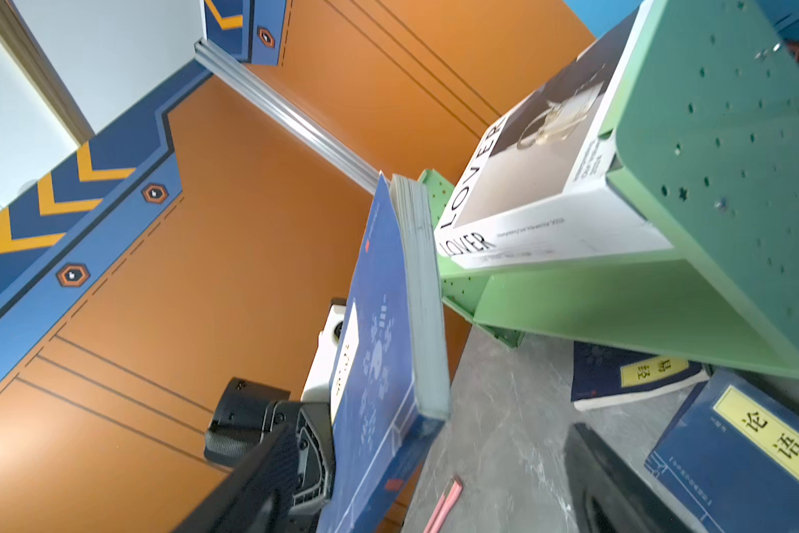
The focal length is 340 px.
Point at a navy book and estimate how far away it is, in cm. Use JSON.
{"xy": [615, 374], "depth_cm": 49.5}
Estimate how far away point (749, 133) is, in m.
0.230
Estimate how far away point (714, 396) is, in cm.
36.8
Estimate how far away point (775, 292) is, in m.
0.222
